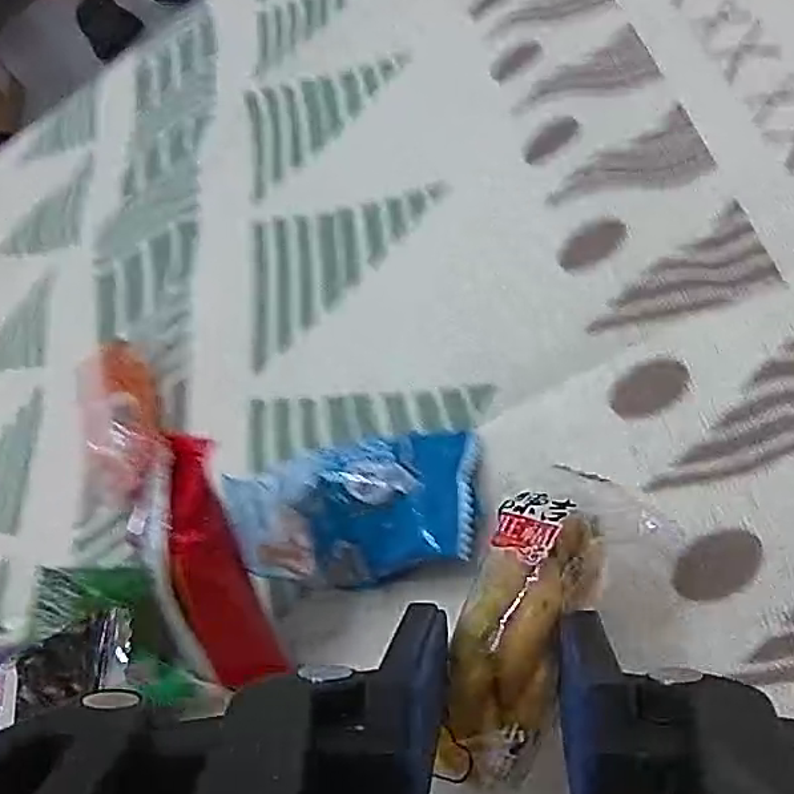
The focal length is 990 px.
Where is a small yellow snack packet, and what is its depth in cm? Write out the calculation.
Location: (516, 625)
Endpoints: (467, 782), (563, 498)
Size in pixels = sqrt((563 - 467)^2 + (782 - 498)^2) = 300 px
Actual size: about 4.4 cm
Distance from the camera = focal length * actual size / size in pixels = 990 * 4.4 / 300 = 14.5 cm
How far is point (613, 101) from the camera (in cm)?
26.9
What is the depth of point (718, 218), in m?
0.228
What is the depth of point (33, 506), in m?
0.311
